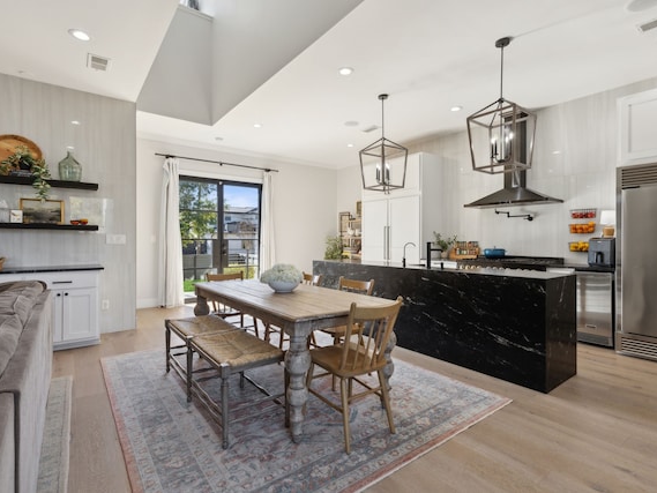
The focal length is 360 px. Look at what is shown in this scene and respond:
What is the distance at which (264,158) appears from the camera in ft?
23.5

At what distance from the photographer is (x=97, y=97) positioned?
422 cm

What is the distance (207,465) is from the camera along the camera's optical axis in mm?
1860

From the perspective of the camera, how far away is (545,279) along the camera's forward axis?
2.72 m

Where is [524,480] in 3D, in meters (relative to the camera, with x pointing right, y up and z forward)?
(0.95, -1.14, 1.77)

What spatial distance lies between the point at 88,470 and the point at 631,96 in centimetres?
527

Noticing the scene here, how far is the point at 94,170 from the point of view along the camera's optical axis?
4222mm

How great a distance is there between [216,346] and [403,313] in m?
2.09

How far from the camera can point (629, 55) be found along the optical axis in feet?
11.3

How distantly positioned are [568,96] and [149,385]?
5.39m

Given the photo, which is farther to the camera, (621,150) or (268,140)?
(268,140)

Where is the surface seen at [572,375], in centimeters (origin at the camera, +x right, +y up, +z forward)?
(205, -109, 307)

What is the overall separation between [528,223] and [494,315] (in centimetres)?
254

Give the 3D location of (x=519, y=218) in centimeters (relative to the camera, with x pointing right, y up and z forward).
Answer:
(265, 39, 507)

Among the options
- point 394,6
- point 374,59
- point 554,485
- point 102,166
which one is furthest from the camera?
point 102,166

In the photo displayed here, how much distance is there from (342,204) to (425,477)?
6694 millimetres

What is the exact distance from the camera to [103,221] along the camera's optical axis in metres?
4.30

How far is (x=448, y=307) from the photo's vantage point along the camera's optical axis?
336 centimetres

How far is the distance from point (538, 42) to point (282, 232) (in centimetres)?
532

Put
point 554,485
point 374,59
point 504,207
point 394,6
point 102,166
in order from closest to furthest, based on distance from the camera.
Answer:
1. point 554,485
2. point 394,6
3. point 374,59
4. point 102,166
5. point 504,207

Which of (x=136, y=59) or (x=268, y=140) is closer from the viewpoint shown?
(x=136, y=59)

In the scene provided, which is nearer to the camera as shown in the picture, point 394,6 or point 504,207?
point 394,6

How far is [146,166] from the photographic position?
5913 mm
